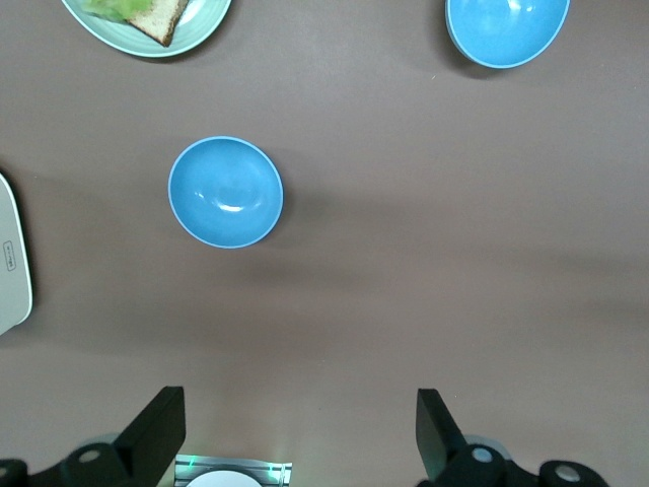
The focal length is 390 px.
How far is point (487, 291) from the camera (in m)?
0.58
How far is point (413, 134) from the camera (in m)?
0.50
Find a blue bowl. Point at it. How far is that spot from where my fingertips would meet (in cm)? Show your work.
Where the fingertips would meet: pixel (302, 396), depth ~ 16.4 cm
Blue bowl: pixel (226, 193), depth ~ 49.8 cm
Ahead = object depth - fingertip depth = 49.8 - 16.4 = 33.4 cm
Right of the fingertips ~ -11.8 cm
Down from the fingertips ~ -13.1 cm
Straight-line distance = sqrt(ahead**2 + right**2 + down**2) = sqrt(33.4**2 + (-11.8)**2 + (-13.1)**2) = 37.8 cm
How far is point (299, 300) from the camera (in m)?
0.57
